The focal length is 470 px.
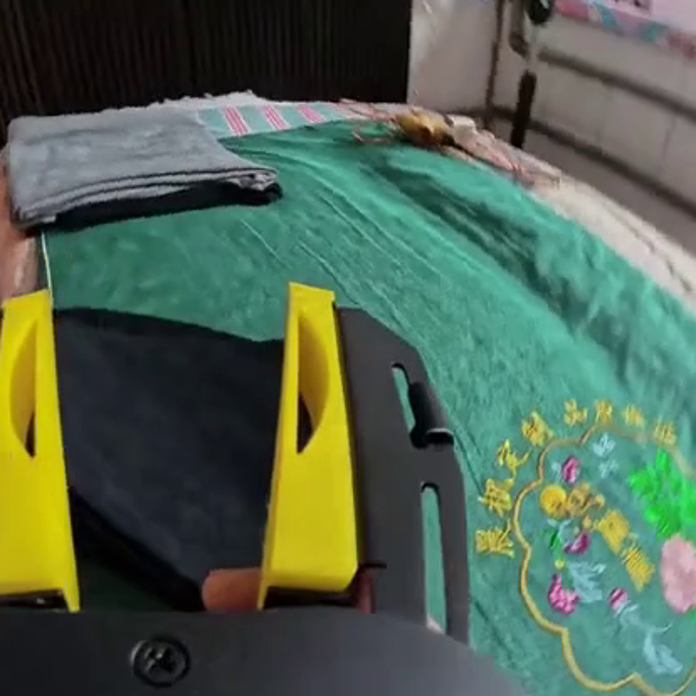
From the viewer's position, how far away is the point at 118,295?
1.804 ft

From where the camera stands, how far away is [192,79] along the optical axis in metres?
1.047

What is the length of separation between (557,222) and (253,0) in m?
0.888

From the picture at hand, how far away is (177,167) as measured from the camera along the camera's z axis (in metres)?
0.746

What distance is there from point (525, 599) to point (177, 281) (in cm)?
52.5

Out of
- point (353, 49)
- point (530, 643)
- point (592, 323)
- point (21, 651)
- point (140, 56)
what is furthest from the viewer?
point (353, 49)

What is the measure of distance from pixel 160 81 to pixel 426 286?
88.0 cm

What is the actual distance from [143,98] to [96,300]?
0.768 metres

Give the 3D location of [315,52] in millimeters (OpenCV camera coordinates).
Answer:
(-42, -804, 1171)

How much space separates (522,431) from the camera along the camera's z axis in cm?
49.2

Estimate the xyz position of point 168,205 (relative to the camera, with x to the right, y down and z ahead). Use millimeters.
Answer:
(-289, -237, 723)

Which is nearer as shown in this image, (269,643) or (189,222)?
(269,643)

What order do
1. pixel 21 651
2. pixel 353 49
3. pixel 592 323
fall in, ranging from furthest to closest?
pixel 353 49 > pixel 592 323 > pixel 21 651

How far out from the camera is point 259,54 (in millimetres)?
1097

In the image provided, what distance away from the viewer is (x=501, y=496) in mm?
428

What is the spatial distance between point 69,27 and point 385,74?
0.922 m

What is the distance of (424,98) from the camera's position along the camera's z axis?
155.1cm

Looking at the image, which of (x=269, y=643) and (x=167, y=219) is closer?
(x=269, y=643)

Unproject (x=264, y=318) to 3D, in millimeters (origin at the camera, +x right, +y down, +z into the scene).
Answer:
(-98, -35, 559)

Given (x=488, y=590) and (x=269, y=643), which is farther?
(x=488, y=590)

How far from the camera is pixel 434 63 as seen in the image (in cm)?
148.5

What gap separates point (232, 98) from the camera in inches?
42.78

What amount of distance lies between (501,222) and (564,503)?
1.612ft
